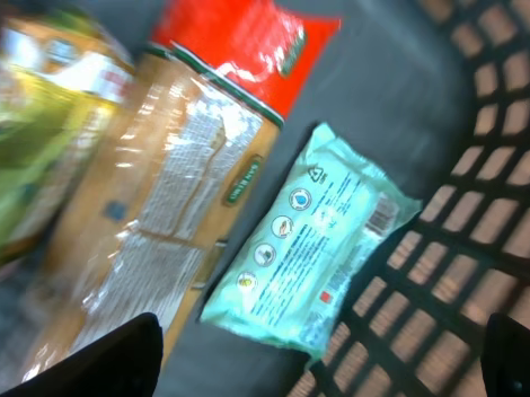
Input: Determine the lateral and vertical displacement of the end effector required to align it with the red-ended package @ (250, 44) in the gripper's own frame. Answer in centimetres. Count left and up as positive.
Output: (3.2, 6.4)
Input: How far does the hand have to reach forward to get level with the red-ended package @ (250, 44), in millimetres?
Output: 127
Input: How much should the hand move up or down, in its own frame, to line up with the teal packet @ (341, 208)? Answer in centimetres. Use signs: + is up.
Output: -2.7
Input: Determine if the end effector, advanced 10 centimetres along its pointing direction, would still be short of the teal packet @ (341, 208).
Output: yes
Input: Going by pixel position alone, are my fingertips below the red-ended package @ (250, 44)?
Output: yes
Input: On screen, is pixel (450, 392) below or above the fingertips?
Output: below
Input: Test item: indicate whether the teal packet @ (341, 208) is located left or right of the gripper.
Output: right
